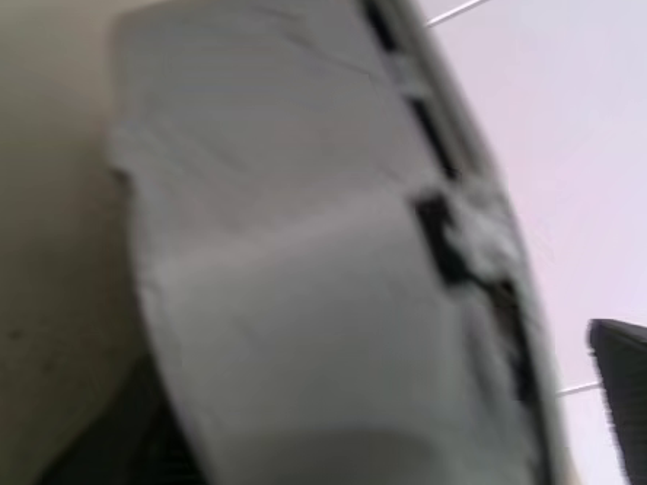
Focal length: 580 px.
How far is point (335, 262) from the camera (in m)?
0.06
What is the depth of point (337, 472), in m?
0.06
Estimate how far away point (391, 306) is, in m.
0.06
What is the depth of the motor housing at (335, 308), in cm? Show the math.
Real size ≈ 4.3 cm
Endpoints: (157, 361), (526, 252)
Size in pixels = √((526 - 157)² + (361 - 252)²) = 385 px
Depth = focal length × real size / size in pixels = 580 × 4.3 / 385 = 6.5 cm
